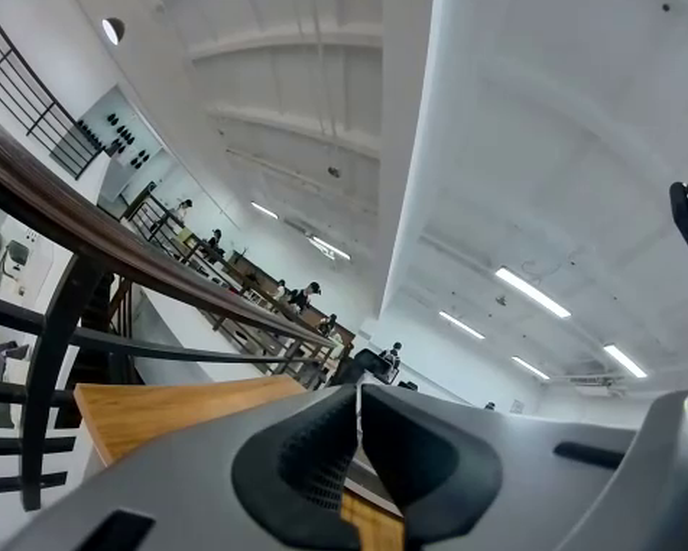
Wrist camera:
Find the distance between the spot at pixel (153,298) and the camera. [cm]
~271.8 centimetres.
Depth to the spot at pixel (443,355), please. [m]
~5.013 metres.
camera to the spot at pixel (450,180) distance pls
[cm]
~254.5 centimetres.
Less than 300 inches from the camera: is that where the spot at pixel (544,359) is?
Yes.
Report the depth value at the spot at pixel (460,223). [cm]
~302.5 centimetres.
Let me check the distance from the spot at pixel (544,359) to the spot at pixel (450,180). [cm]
~512.8 centimetres.
